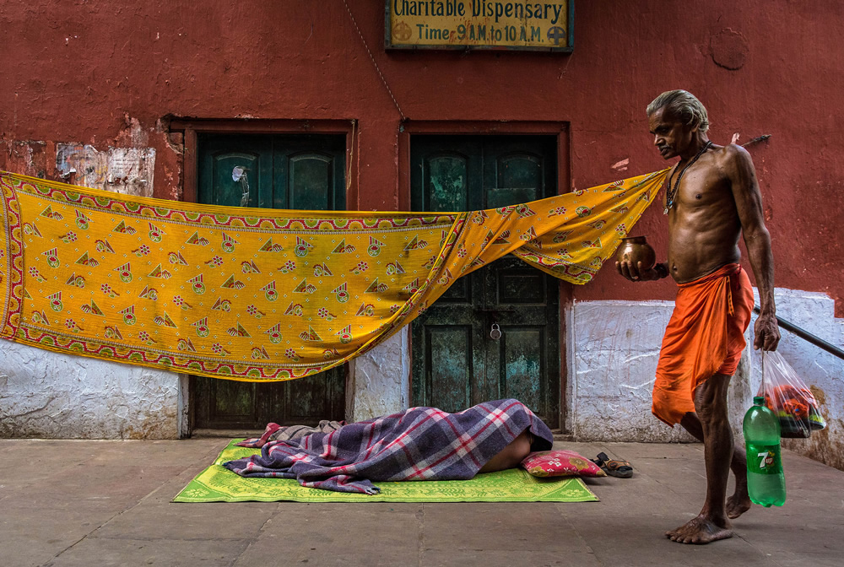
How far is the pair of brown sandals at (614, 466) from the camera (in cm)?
405.5
